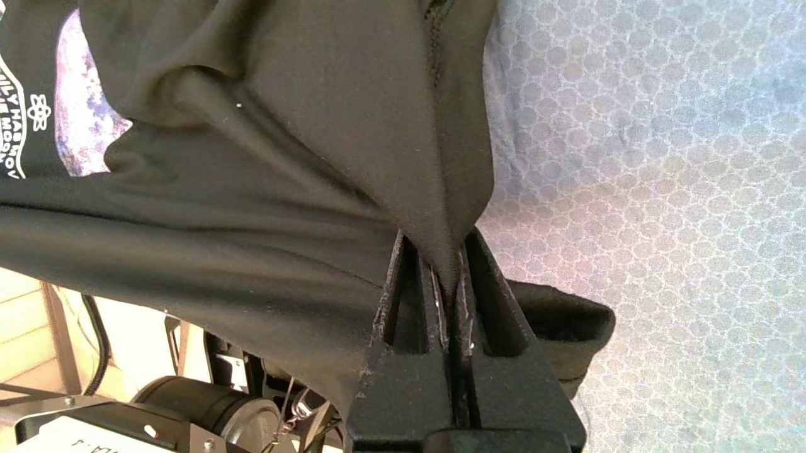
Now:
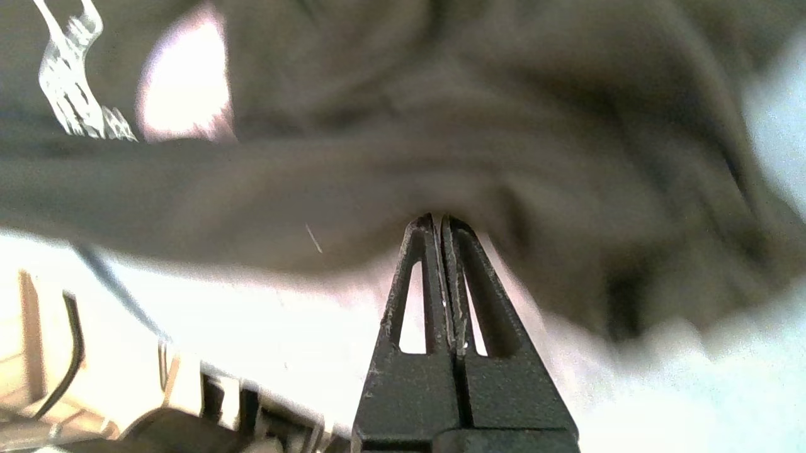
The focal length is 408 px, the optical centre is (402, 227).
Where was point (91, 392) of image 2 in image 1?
[122, 385]
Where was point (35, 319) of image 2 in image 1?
[62, 324]
